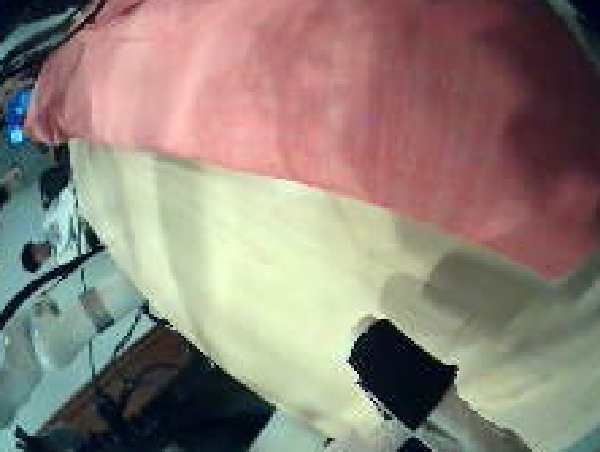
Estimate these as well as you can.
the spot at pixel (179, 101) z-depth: 0.10 metres
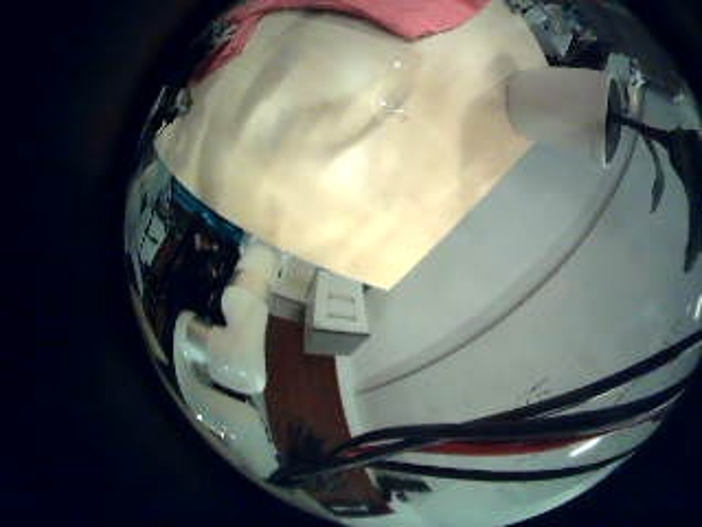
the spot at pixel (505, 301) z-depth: 0.64 metres
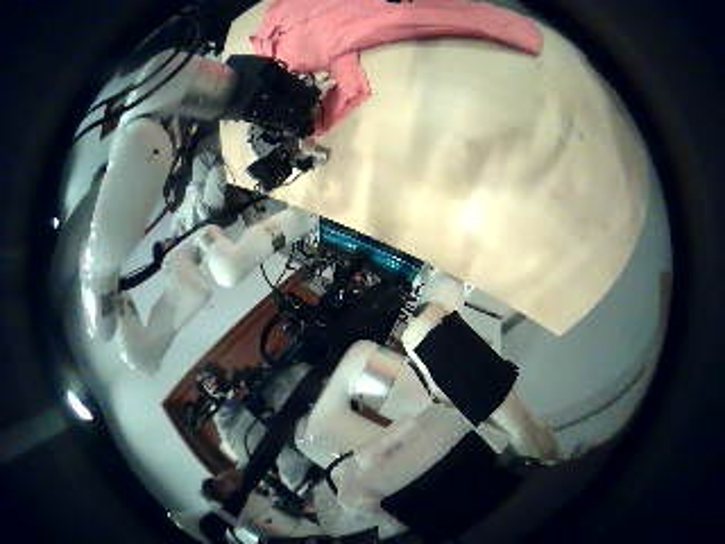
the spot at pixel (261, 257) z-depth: 0.38 metres
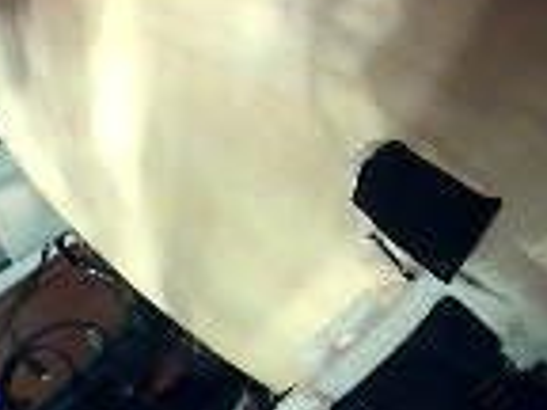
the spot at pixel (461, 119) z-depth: 0.07 metres
